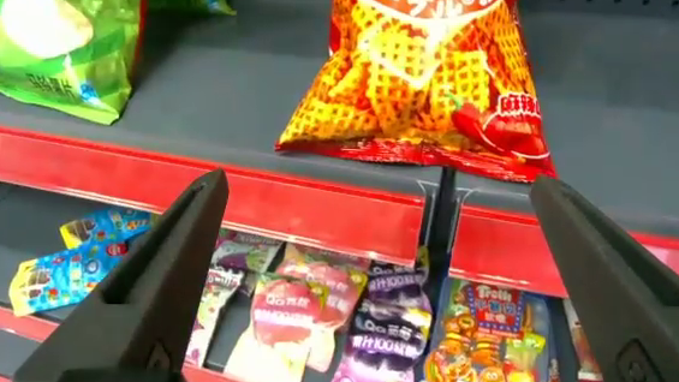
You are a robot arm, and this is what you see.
The spot at pixel x=141, y=1 is at a depth of 288 millimeters.
In camera coordinates, the spot at pixel x=277, y=84 has a depth of 290 millimeters.
From where the picture was taken, the spot at pixel x=572, y=255 is about 100 millimeters away.
The distance separating the spot at pixel x=43, y=41 and the spot at pixel x=215, y=82 is roughly 102 millimeters.
The spot at pixel x=215, y=82 has a depth from the camera of 296 millimeters.
Of the spot at pixel x=83, y=332 and the spot at pixel x=409, y=105, the more remote from the camera is the spot at pixel x=409, y=105.
In camera coordinates, the spot at pixel x=43, y=41 has a depth of 252 millimeters.
